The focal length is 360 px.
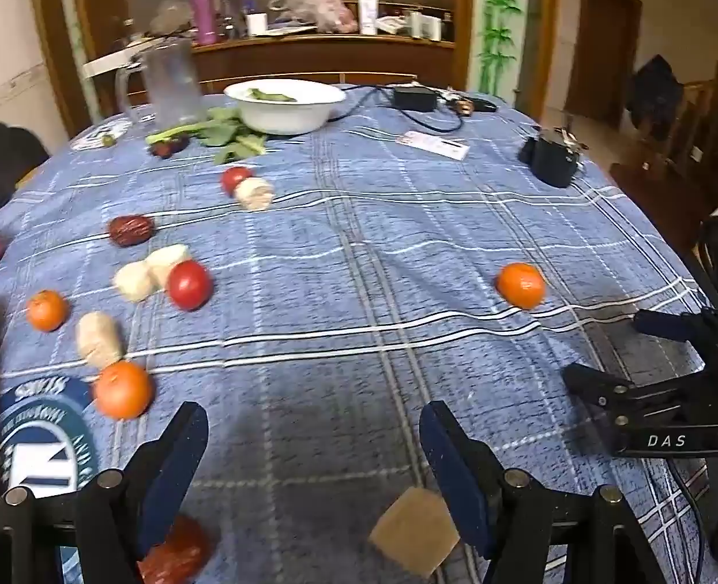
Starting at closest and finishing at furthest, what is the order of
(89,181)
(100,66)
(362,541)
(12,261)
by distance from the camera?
1. (362,541)
2. (12,261)
3. (89,181)
4. (100,66)

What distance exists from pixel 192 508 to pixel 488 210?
32.3cm

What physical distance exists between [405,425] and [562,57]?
424.3 cm

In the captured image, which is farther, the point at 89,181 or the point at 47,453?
the point at 89,181

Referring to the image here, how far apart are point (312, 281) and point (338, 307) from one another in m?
0.029

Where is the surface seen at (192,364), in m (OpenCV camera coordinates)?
(-0.095, 0.041, 0.186)

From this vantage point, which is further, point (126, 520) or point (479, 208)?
point (479, 208)

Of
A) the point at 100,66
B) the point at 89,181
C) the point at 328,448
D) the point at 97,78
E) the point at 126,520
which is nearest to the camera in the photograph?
the point at 126,520

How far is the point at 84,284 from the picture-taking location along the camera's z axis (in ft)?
0.741

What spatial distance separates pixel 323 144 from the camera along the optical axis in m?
0.391

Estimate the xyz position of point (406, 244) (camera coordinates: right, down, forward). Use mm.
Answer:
(37, -36, 268)

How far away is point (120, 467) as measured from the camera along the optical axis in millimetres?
137

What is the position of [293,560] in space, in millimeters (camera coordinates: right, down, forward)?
(-24, 114, 118)

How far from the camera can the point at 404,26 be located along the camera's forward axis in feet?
2.740

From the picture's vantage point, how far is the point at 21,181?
0.733 metres

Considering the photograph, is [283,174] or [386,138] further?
[386,138]

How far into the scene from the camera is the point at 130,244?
0.254 meters

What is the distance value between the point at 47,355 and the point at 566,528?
293 mm

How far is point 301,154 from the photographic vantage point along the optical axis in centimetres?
36.8

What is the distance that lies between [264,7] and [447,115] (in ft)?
2.647

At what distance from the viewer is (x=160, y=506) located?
0.206ft

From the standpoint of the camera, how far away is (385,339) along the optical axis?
0.207 metres

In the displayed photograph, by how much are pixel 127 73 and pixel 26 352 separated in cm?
39.7
